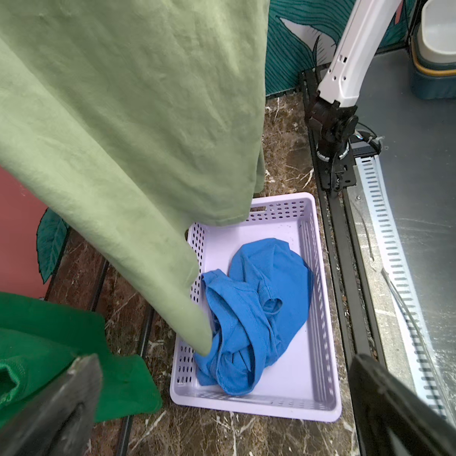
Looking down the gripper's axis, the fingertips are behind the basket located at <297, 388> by 0.201 m.
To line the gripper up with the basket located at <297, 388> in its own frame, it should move 0.128 m right and 0.340 m down.
